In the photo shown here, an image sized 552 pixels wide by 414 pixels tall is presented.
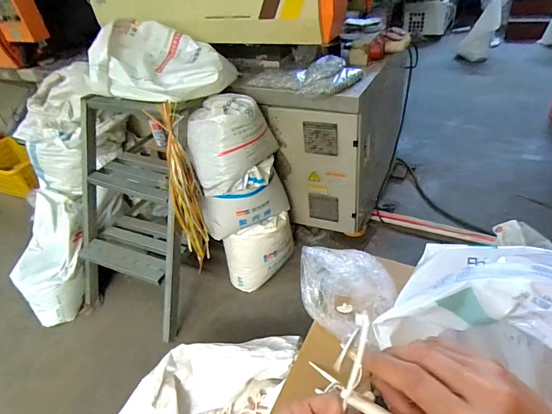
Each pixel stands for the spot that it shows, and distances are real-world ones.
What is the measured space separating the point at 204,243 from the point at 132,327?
49.6 cm

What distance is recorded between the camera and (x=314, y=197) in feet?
5.278

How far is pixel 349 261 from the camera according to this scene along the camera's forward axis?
0.688 m

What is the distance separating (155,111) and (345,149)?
2.370 ft

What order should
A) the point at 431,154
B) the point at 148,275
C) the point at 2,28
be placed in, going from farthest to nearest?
1. the point at 431,154
2. the point at 2,28
3. the point at 148,275

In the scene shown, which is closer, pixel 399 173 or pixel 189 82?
pixel 189 82

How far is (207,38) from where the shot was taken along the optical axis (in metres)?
1.475

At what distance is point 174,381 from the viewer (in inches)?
47.78

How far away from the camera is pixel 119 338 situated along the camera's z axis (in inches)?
59.65

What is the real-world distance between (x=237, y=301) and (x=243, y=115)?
853 mm

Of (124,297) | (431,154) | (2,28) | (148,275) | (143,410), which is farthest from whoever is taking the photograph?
(431,154)

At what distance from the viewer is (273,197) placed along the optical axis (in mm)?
1484

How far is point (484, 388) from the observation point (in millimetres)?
204

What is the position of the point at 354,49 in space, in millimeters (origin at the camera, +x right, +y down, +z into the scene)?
(320, -643, 1471)

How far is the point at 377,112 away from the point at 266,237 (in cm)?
71.3

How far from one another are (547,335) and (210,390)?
1.091 m

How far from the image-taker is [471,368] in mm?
215

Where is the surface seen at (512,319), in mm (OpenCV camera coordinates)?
(297, 141, 452)

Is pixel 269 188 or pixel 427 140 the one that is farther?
pixel 427 140

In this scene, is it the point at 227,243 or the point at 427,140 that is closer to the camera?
the point at 227,243

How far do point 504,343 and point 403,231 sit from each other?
122.1 centimetres

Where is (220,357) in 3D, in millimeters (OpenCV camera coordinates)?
(-189, 512, 1225)

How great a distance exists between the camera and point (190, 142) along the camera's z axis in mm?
1313
